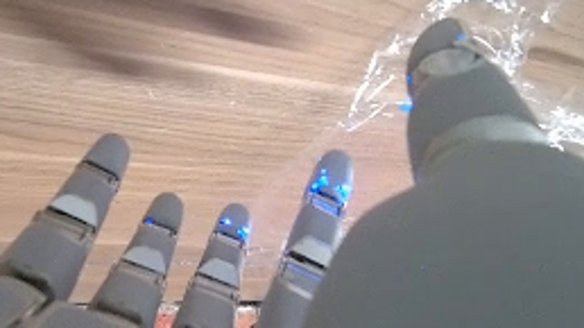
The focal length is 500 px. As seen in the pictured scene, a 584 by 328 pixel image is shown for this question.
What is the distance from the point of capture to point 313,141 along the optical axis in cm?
29.9

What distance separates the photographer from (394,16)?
8.11 inches

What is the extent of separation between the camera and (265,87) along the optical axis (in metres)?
0.241

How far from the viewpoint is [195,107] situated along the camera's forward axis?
0.248 metres

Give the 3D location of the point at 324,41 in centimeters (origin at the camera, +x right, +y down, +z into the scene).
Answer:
(1.2, -4.5, 21.5)

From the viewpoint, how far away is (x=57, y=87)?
22.0 cm

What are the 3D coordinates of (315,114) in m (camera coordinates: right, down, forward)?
(0.011, -0.023, 0.269)

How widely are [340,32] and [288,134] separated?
3.40 inches

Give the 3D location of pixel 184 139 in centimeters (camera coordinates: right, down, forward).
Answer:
(-6.1, -1.2, 27.8)

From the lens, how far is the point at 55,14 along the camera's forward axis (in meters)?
0.179

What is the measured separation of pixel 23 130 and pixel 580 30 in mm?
260

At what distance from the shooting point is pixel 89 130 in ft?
0.841

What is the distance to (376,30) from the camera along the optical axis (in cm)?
21.2

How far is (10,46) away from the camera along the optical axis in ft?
0.627

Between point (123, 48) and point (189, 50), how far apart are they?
26 millimetres
